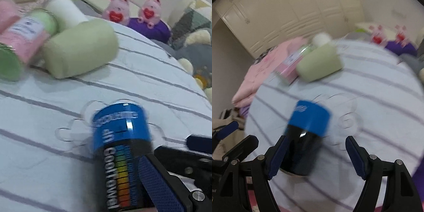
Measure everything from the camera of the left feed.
1. How far is the pale green cup at pixel [83, 52] from me, looking through this camera (millimeters)?
255 mm
2. How far are the white cup at pixel [64, 12] and the blue-and-black cup at pixel [120, 160] from each other (millimeters)?
283 mm
3. Along the viewing direction, how far away is the blue-and-black cup at pixel [120, 160] (millimeters)?
155 mm
